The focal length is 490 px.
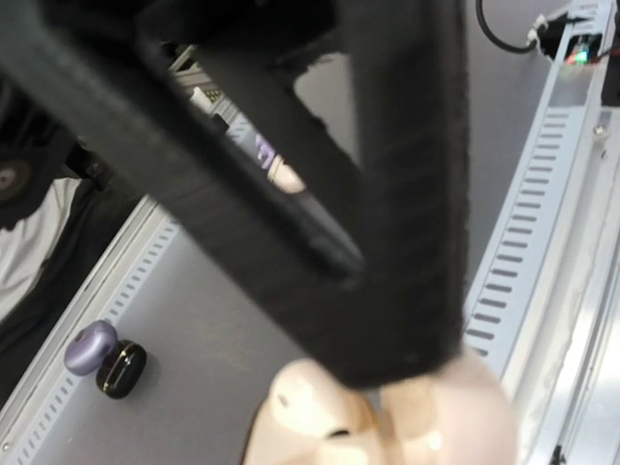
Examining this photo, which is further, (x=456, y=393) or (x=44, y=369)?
(x=44, y=369)

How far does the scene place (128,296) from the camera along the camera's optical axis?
0.51 meters

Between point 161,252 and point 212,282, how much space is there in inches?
4.31

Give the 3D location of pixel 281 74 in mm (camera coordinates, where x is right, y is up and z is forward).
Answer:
(-5, 36, 110)

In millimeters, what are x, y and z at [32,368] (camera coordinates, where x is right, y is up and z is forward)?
(-327, -163, 537)

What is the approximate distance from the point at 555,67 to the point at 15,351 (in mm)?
826

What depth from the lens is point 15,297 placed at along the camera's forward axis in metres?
0.70

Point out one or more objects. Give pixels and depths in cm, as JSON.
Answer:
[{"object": "case", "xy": [465, 417], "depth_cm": 8.3}]

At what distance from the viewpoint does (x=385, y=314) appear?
0.06 metres

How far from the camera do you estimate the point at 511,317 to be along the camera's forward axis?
278 millimetres

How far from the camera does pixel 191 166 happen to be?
56mm

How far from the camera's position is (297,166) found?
107 mm

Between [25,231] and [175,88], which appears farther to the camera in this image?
[25,231]

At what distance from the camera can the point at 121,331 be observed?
1.568 feet

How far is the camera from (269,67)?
107 millimetres

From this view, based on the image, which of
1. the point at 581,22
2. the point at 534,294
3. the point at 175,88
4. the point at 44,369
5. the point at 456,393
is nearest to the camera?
the point at 175,88

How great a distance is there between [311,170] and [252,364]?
0.28 meters

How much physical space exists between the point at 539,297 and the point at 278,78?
0.23 metres
